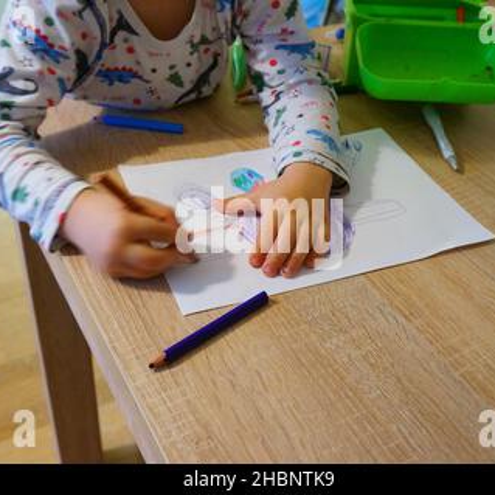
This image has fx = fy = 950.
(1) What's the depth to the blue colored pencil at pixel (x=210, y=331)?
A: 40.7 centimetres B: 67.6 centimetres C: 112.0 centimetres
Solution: B
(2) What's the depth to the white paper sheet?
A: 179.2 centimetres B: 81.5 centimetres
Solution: B
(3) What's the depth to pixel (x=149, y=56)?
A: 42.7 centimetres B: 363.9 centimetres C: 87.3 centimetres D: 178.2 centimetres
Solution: C
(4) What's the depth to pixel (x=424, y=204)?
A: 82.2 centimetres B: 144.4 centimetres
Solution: A
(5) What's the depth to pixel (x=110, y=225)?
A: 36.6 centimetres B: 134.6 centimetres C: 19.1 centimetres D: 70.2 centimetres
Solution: D
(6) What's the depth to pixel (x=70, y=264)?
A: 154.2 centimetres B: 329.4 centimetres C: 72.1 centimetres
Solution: C
